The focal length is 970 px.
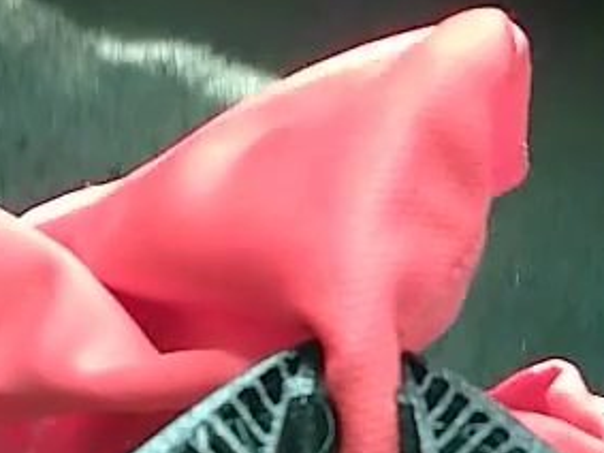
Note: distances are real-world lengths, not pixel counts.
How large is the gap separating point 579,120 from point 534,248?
0.061 metres

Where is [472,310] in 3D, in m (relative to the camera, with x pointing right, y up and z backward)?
(0.066, -0.033, -0.373)

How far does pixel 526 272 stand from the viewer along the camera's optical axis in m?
0.377

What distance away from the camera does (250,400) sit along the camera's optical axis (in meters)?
0.125

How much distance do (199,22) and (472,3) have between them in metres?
0.121

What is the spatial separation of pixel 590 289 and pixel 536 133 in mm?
70

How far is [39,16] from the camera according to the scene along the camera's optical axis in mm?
440

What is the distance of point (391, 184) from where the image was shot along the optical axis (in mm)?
138

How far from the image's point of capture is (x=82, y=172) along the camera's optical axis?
406 mm

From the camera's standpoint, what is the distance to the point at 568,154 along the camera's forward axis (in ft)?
1.292

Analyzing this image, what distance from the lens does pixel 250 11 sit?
0.431 meters

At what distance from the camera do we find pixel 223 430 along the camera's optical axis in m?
0.116

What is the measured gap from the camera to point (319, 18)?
427mm

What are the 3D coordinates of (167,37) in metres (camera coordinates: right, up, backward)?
(-0.058, 0.082, -0.429)

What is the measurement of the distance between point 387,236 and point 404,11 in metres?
0.306

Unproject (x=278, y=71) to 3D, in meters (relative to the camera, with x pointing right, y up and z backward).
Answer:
(-0.010, 0.067, -0.418)
